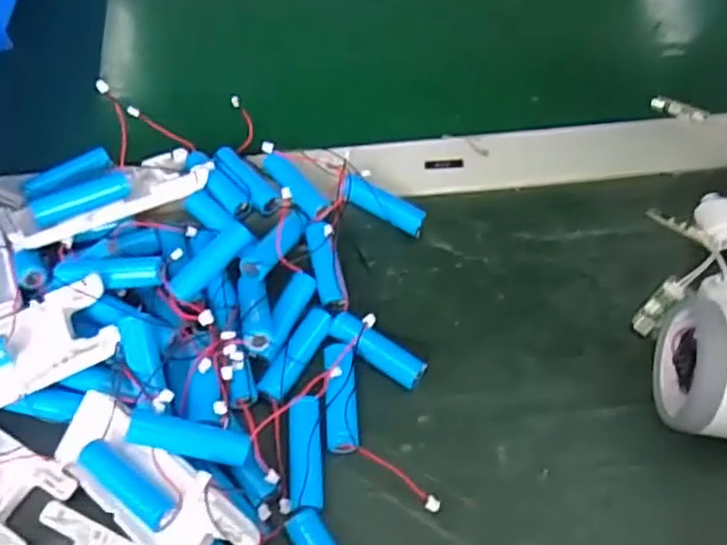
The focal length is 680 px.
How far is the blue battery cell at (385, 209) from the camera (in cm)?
37.3
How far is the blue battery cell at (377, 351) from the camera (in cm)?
33.4
